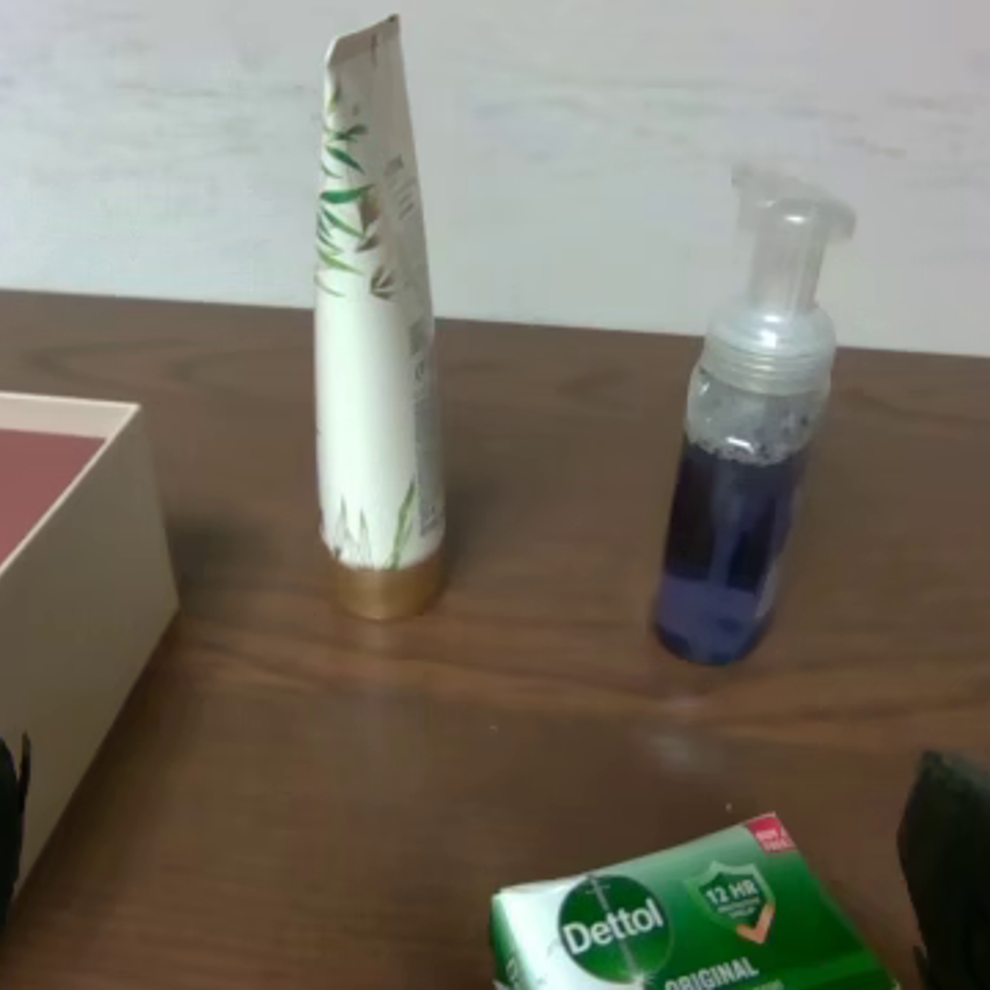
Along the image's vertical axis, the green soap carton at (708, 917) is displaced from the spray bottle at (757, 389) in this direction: down.
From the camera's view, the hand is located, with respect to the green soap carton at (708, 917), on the left.
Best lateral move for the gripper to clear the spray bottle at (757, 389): left.
